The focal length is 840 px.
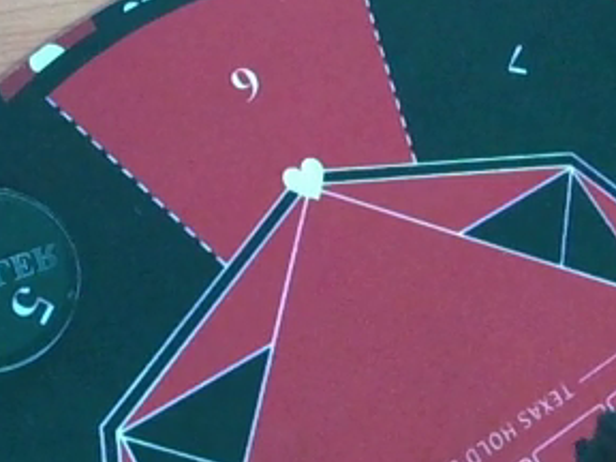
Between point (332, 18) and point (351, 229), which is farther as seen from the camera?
point (332, 18)

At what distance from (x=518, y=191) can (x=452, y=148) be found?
0.030 m

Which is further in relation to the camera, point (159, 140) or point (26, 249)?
point (159, 140)

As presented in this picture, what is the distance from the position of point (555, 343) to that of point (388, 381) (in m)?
0.068

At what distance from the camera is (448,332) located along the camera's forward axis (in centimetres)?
31.6

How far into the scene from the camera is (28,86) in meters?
0.289

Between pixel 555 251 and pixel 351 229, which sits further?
pixel 555 251

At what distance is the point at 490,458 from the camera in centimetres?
30.8

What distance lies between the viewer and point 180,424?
0.276 m

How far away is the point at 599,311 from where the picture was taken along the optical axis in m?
0.339

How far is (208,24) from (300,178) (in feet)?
0.230

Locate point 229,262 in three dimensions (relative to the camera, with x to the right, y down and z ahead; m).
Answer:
(-0.028, 0.011, 0.296)

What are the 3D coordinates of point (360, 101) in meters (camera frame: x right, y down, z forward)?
(0.020, -0.051, 0.330)

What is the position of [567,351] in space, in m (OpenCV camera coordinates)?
(0.093, 0.043, 0.329)

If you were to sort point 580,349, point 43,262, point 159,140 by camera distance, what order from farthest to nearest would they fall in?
point 580,349 > point 159,140 > point 43,262

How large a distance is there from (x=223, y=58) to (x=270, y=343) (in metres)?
0.108

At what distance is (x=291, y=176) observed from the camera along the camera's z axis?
31.2 cm

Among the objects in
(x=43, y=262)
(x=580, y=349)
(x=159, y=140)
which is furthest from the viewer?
(x=580, y=349)

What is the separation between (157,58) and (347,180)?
3.34 inches

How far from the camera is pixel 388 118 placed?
1.090ft

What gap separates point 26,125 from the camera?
0.285 metres

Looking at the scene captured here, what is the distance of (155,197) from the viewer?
0.293 m

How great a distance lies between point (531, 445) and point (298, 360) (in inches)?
3.46
